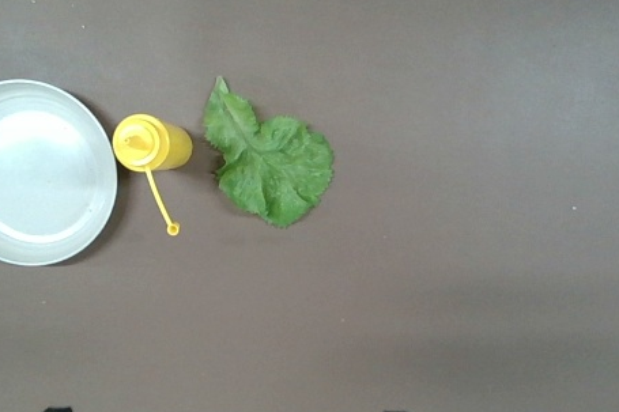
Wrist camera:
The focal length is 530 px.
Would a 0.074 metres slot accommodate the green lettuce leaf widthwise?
nope
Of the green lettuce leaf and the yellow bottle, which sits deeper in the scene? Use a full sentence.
As for the green lettuce leaf and the yellow bottle, the farther away is the green lettuce leaf.
